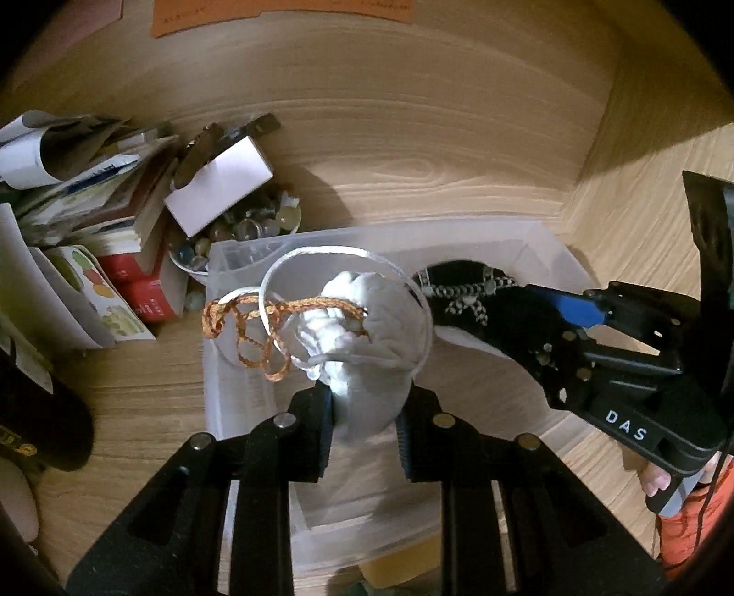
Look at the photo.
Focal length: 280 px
Please determine whether the spot at [326, 389] is closer to the camera than the spot at [138, 362]. Write 1 for yes and 0 for no.
1
Is a black pouch in the frame? Write 1 for yes and 0 for no.
1
which one is more distant the white drawstring pouch or the spot at [447, 330]
the spot at [447, 330]
Between the spot at [354, 124] and the spot at [447, 326], which is nearer the lens?
the spot at [447, 326]
Where in the image do you see the wooden shelf, and how far from the camera (in cm)?
[413, 138], 23.6 cm
Point to a white box, then give the depth in cm.
[220, 184], 14.9 cm
